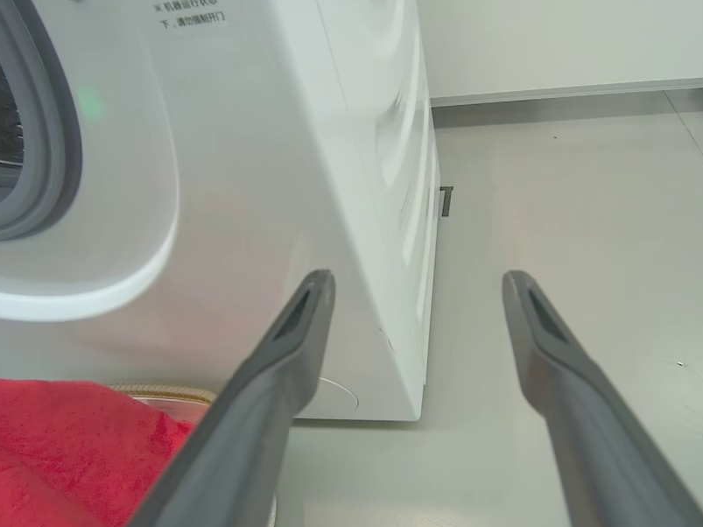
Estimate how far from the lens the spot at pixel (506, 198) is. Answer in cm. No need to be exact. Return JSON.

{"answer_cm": 69}

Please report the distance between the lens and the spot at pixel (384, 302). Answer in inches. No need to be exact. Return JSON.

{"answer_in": 13}

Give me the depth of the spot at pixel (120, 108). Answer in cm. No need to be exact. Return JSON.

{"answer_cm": 24}

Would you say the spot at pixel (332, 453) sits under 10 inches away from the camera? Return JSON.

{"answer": false}

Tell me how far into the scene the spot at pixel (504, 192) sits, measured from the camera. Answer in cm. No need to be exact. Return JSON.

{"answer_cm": 71}

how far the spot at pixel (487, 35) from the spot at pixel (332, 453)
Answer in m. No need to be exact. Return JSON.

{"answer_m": 0.68}

